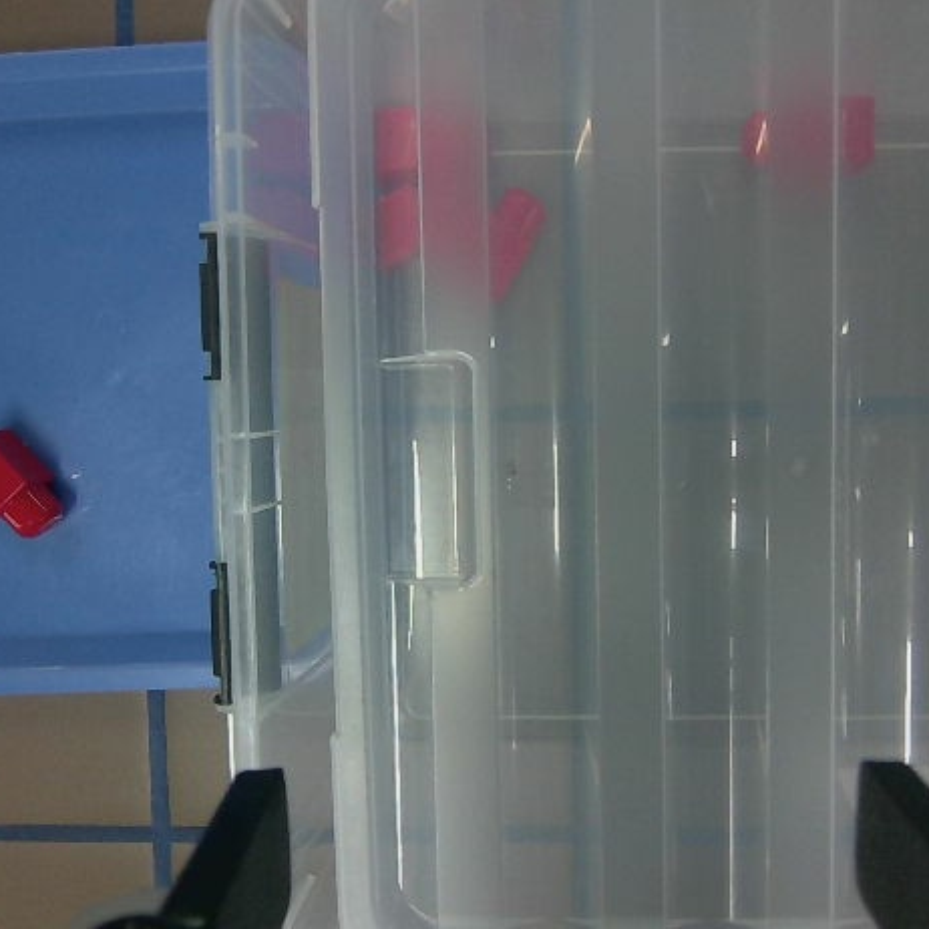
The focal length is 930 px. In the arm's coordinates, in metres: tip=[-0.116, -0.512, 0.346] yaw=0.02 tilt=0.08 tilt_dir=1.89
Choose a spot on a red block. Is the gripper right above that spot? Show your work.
Red block: at (3, 479)
Where the gripper would land: (538, 534)
Error right in the picture ≈ -0.274 m
Error up in the picture ≈ 0.036 m
Picture right, in the arm's axes = (cos(yaw), sin(yaw)) = (cos(0.02), sin(0.02)) = (1.000, 0.020)
Picture up, in the arm's axes = (-sin(yaw), cos(yaw)) = (-0.020, 1.000)
Move = error right × picture right + error up × picture up = -0.274 × (1.000, 0.020) + 0.036 × (-0.020, 1.000) = (-0.275, 0.031) m
New position = tip + move = (-0.116, -0.512) + (-0.275, 0.031) = (-0.391, -0.481) m
Length of the move = √((-0.275)² + 0.031²) = 0.277 m
Lined up (within 0.02 m)? 0.277 ≥ 0.02, so no
